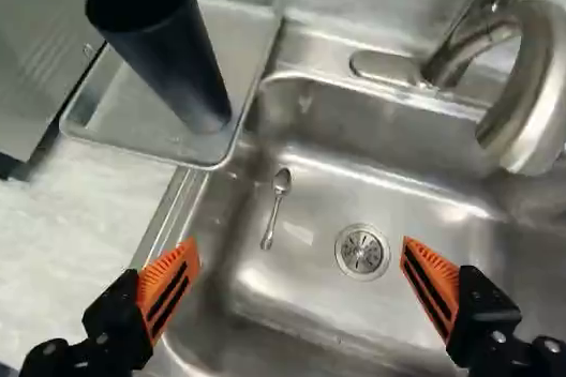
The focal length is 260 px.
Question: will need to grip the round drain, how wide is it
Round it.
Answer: Approx. 0.11 meters.

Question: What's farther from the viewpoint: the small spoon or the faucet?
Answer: The small spoon.

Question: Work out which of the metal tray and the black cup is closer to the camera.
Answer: The black cup.

